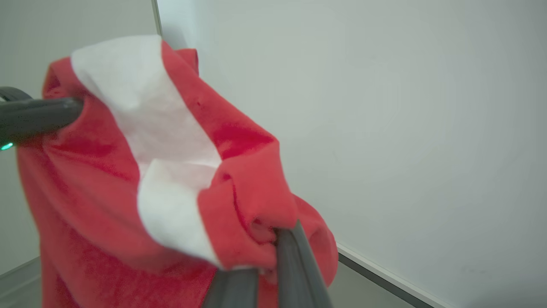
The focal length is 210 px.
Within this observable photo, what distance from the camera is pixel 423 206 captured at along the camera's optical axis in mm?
424

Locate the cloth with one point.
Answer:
(239, 205)

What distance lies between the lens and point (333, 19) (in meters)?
0.41

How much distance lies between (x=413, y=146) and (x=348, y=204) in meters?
0.20

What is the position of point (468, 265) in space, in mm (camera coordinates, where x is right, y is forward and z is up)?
(399, 406, -193)

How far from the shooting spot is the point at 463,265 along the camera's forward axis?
1.351 feet

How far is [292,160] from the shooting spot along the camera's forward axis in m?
0.57

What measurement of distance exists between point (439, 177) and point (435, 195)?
1.52 inches

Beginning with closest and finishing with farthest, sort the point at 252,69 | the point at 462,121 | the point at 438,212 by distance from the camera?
the point at 462,121, the point at 438,212, the point at 252,69

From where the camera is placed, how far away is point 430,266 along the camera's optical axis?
1.492 ft

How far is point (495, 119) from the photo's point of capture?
31.2 centimetres

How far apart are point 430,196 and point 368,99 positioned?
0.23 meters

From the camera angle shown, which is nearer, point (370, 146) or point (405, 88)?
point (405, 88)

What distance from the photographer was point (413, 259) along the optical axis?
0.47 m

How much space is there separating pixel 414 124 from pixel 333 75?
0.19m

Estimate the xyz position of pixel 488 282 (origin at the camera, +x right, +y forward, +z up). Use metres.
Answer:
(0.433, 0.392, -0.223)

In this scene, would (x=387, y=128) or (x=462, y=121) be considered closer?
(x=462, y=121)

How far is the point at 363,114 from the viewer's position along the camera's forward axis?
434 millimetres
